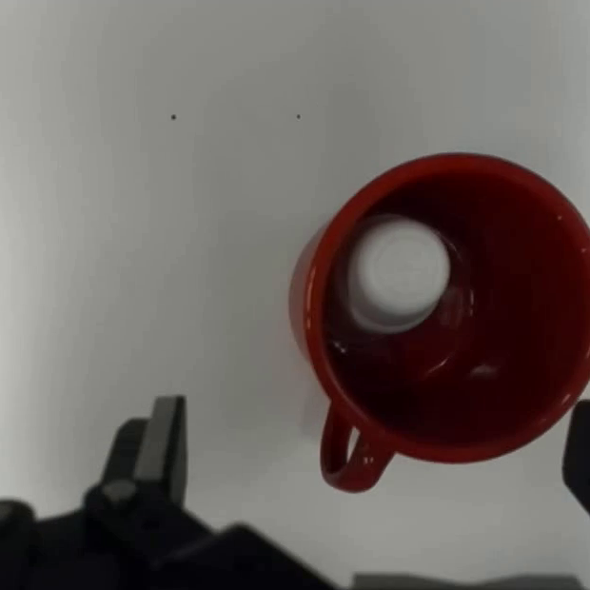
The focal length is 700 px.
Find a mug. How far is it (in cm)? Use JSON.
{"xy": [523, 324], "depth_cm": 22.5}
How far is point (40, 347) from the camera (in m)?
0.282
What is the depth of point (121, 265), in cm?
28.0
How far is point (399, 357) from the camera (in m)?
0.273
